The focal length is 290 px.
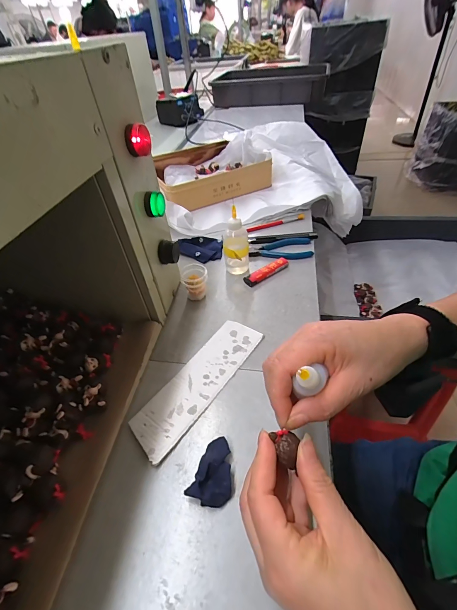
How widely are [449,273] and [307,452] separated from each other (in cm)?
71.8

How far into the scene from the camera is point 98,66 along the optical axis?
0.24m

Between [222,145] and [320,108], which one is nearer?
[222,145]

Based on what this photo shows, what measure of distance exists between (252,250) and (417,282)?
474 mm

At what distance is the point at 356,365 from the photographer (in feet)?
0.72

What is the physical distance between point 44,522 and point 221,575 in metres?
0.15

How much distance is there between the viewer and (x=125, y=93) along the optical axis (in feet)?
0.93

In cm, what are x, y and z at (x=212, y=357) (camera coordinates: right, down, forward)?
(-1.9, 6.3, 35.1)

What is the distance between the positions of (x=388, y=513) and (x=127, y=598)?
11.36 inches

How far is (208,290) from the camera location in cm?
43.8

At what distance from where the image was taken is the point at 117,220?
0.938 ft

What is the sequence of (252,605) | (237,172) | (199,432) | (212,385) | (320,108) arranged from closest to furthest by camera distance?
1. (252,605)
2. (199,432)
3. (212,385)
4. (237,172)
5. (320,108)

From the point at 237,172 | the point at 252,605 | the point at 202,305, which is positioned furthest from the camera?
the point at 237,172

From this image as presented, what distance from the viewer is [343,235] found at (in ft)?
2.40

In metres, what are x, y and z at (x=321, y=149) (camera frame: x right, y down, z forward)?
(0.259, -0.431, 0.807)

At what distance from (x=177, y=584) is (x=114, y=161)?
0.34 metres

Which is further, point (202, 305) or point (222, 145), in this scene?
point (222, 145)

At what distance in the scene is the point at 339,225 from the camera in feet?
2.23

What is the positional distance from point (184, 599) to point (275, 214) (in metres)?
0.55

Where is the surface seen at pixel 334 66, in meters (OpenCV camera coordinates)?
(0.715, -1.596, 1.958)

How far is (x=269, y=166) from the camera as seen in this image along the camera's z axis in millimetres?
662

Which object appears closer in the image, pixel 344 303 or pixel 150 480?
pixel 150 480

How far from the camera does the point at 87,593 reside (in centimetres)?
20.9
